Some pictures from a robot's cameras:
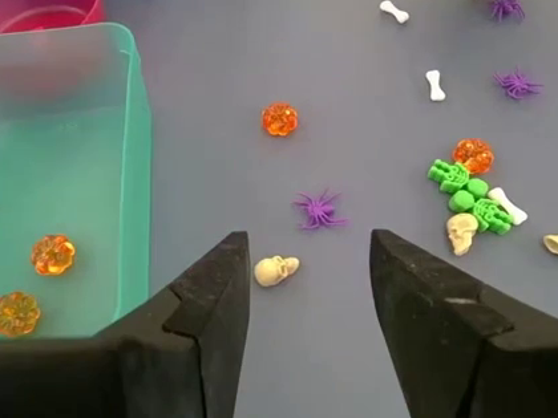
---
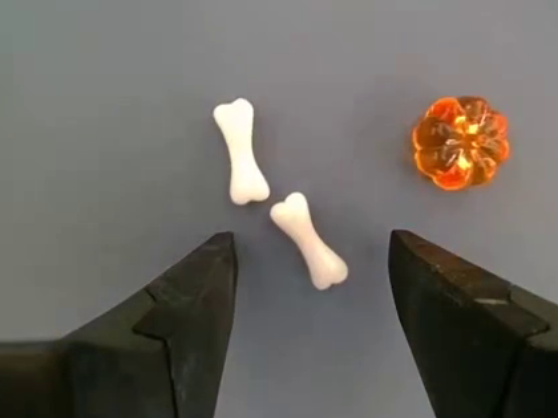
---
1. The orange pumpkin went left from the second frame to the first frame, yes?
Yes
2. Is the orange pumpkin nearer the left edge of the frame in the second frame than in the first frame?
No
